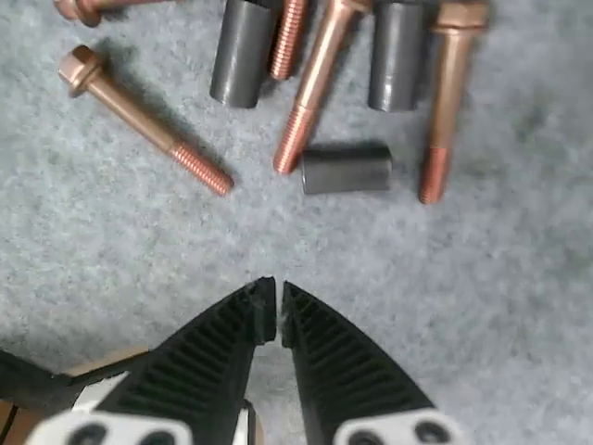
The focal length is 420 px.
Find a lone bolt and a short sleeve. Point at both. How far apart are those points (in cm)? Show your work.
Lone bolt: at (140, 115), depth: about 15.9 cm
Short sleeve: at (347, 169), depth: about 16.2 cm
Difference across the image: about 8.2 cm
Depth difference = 16.2 - 15.9 = 0.3 cm
Total distance = sqrt(difference across the image^2 + depth difference^2) = sqrt(8.2^2 + 0.3^2) = 8.2 cm
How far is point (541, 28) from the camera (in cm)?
14.9
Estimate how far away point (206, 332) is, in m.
0.11
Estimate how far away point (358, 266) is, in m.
0.20
